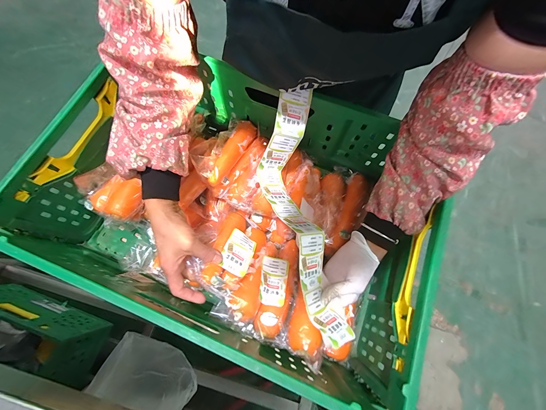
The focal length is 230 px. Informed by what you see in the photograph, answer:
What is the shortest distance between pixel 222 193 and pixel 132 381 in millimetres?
498

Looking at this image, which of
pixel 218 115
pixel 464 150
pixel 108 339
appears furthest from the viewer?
pixel 108 339

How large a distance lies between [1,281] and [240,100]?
1111 millimetres

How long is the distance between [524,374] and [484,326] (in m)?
0.222

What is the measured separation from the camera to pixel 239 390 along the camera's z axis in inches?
33.65

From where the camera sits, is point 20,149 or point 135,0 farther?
point 20,149

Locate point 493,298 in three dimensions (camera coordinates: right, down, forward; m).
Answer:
(1.009, 0.427, 1.063)

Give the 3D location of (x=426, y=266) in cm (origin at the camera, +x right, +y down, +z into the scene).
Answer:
(20.3, 8.1, 30.7)

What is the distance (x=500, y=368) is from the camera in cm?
93.2

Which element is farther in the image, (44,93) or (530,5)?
(44,93)

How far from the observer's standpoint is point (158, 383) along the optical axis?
0.560 metres

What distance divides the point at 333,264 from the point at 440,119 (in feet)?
0.835

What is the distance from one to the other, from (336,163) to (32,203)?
0.559 m

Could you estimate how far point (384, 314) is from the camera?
0.379 m

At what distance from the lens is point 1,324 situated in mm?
665

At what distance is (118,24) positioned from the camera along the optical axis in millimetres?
251

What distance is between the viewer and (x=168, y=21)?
257 millimetres

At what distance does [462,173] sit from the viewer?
29.5 centimetres

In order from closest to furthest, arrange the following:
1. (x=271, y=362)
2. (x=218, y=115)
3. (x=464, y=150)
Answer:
(x=464, y=150)
(x=271, y=362)
(x=218, y=115)

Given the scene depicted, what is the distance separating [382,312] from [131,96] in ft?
1.605

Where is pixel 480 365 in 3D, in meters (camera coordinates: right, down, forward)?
(0.835, 0.645, 0.935)

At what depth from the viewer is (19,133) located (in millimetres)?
1270
